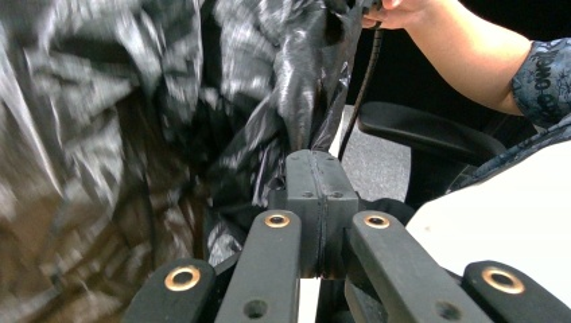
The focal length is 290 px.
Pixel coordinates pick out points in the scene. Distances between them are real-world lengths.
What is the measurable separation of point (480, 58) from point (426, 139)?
136mm

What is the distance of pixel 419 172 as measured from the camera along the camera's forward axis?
0.53 metres

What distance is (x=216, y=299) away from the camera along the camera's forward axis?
0.198 ft

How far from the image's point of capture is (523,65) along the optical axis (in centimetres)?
39.3

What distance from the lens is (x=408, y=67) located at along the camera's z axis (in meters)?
1.29

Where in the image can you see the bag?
(135, 135)

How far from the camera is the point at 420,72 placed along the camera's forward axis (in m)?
1.29

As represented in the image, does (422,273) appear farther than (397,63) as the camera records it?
No

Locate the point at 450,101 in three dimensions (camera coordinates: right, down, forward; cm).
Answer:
(76.0, -27.7, 133.9)

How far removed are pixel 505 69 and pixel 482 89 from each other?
0.04 metres

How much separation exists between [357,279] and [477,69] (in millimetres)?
439

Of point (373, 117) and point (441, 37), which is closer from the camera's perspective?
point (441, 37)

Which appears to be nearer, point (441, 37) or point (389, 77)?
point (441, 37)

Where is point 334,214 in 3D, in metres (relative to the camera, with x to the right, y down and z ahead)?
(0.015, 0.016, 0.087)

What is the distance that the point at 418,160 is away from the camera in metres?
0.52

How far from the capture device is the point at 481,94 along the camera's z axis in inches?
17.10

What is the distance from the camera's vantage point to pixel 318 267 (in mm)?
91
